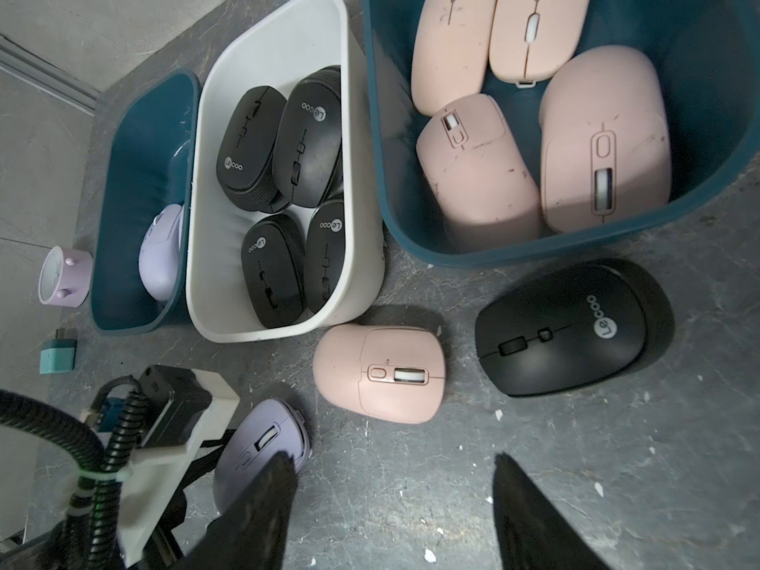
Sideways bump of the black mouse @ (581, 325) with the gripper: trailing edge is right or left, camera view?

left

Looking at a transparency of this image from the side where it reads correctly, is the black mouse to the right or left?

right

